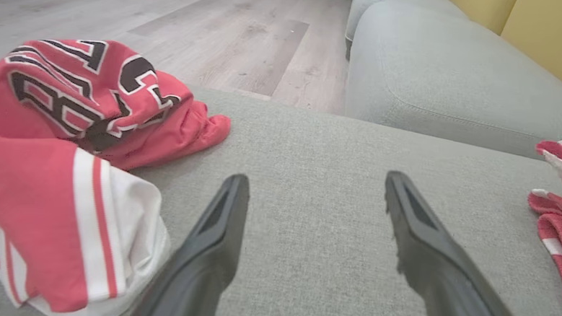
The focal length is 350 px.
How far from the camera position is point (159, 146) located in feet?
0.939

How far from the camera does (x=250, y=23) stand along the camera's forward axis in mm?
2056

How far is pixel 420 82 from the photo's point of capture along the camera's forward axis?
0.665 m

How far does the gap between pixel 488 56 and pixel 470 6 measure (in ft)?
3.718

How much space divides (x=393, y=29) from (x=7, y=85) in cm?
100.0

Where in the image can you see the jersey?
[47,130]

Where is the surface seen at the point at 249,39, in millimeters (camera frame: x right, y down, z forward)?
(-157, -612, 1827)

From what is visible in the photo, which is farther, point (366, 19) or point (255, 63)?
point (255, 63)

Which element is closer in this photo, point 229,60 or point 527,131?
point 527,131

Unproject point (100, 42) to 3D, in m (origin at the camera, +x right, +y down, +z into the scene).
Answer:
(-0.127, -0.082, 0.259)

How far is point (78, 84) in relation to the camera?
24.6cm

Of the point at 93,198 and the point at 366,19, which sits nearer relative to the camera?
the point at 93,198

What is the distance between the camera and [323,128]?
0.402 meters

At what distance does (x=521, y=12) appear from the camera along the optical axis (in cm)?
131.1

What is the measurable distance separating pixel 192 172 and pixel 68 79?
0.356 ft

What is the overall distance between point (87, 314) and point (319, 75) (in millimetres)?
1491

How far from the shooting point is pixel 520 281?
0.237m

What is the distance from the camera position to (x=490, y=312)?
0.057 metres
